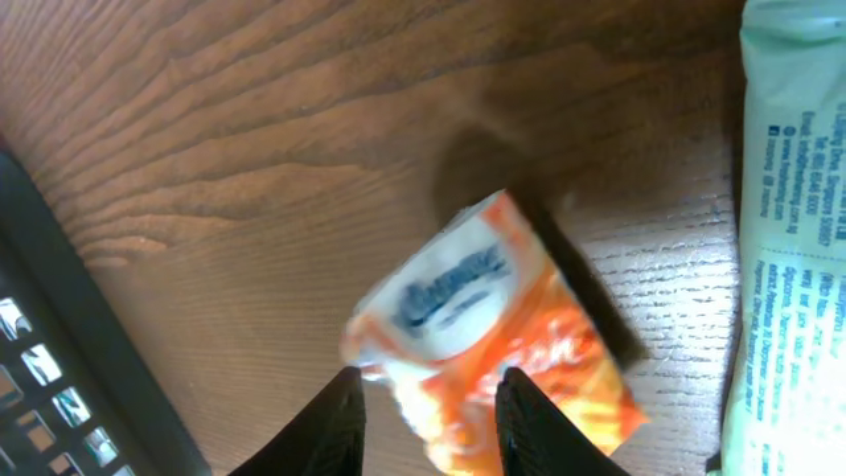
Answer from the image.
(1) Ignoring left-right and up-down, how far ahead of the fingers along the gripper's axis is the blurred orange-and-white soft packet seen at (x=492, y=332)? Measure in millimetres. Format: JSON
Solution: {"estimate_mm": 17}
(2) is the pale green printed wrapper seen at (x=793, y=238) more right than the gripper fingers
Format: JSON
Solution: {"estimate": true}
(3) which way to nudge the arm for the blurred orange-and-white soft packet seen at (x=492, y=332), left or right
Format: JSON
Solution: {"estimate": "right"}
